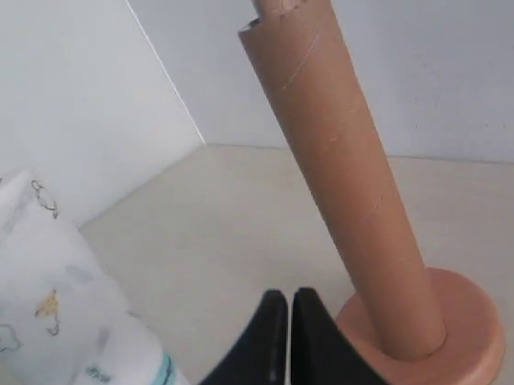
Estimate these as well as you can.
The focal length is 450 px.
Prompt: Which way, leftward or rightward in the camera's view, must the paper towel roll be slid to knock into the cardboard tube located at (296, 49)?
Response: rightward

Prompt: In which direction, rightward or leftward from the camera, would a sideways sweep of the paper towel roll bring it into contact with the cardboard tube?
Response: rightward

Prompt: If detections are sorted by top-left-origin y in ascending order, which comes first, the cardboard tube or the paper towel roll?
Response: the cardboard tube

